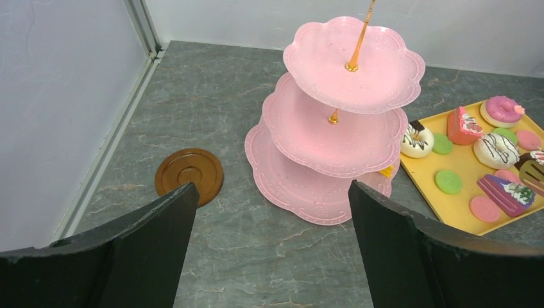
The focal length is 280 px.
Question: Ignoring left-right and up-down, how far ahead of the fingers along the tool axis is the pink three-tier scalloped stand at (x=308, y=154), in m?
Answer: About 0.154 metres.

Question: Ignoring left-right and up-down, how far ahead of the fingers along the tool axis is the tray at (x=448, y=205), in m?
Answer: About 0.141 metres.

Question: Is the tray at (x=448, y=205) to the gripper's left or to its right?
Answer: It's right for the tray at (x=448, y=205).

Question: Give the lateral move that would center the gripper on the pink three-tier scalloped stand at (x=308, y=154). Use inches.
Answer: That's 1.8 inches to the right.

